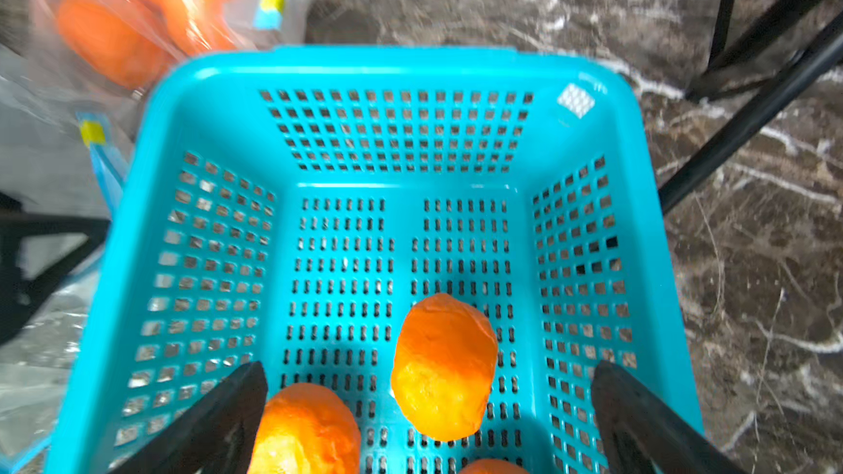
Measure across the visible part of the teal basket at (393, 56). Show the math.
Actual size: about 25.9 cm
Opposite edges: (101, 260), (670, 260)
Size in pixels = 670 - 101 = 569 px
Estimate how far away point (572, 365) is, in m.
0.20
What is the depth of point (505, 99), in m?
0.20
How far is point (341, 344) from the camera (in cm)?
23.9
